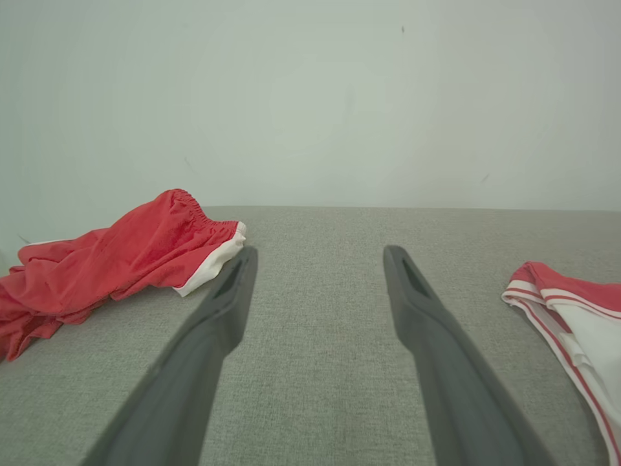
How far from the camera would you say the spot at pixel 364,71 is?
=> 536 mm
Could you work out the distance between the spot at pixel 55,400 and the spot at pixel 590,49?
=> 810 mm
Which lies at the greater depth: the spot at pixel 225,72 or the spot at pixel 99,316?
=> the spot at pixel 225,72
I want to know how far the spot at pixel 201,72 is from the camera.
=> 561 mm
